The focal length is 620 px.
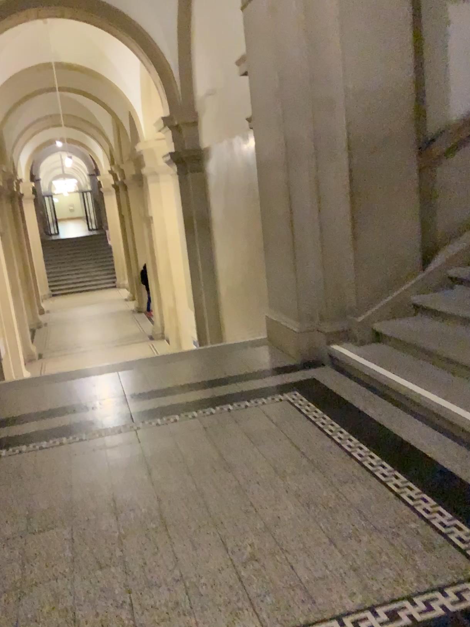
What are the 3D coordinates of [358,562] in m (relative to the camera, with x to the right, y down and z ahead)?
(0.46, 0.93, 2.30)

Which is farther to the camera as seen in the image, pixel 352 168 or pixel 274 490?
pixel 352 168

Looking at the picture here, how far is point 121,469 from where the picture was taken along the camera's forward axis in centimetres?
332

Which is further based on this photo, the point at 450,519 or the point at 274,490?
the point at 274,490

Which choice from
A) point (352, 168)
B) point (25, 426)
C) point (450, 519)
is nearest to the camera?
point (450, 519)

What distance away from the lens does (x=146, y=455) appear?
11.4 ft

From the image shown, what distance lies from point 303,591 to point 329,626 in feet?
0.63

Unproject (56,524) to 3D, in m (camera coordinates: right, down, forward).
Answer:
(-0.81, 0.96, 2.78)

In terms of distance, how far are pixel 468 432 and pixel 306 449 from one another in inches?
32.9

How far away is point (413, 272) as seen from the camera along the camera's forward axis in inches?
185

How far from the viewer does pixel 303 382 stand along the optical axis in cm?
448

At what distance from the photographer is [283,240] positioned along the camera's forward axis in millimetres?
4907

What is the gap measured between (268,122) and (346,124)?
2.18 feet

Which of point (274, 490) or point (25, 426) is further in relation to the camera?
point (25, 426)

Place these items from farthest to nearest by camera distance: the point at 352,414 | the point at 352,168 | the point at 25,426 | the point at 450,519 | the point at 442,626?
the point at 352,168 > the point at 25,426 > the point at 352,414 > the point at 450,519 > the point at 442,626

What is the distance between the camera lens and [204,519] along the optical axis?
272 cm

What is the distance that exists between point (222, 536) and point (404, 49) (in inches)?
139

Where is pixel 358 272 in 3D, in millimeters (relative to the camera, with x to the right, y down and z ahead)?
(908, -299, 4560)

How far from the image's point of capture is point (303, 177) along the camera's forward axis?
4562mm

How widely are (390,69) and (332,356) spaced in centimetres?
206

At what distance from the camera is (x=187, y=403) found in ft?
14.1

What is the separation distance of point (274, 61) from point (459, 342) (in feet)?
7.88

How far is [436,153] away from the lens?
4.74 meters
